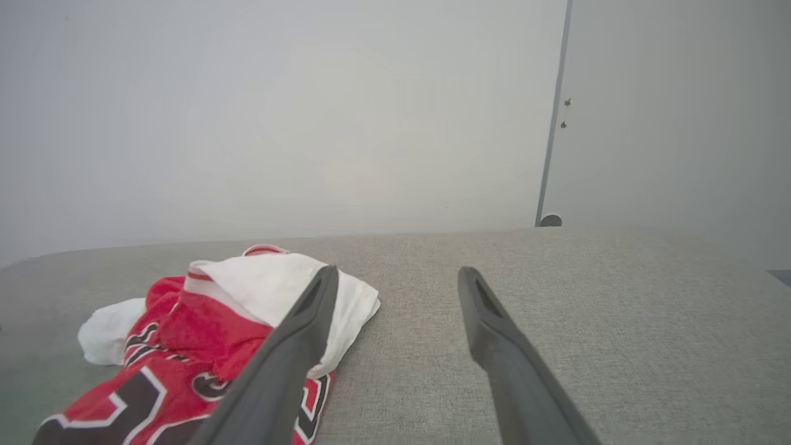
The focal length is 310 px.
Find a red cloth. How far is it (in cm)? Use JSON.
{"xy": [193, 343], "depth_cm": 17.9}
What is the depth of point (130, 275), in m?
0.373
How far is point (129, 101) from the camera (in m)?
0.524
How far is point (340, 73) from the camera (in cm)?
48.9
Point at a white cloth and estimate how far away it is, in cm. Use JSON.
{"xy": [102, 332], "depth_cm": 23.8}
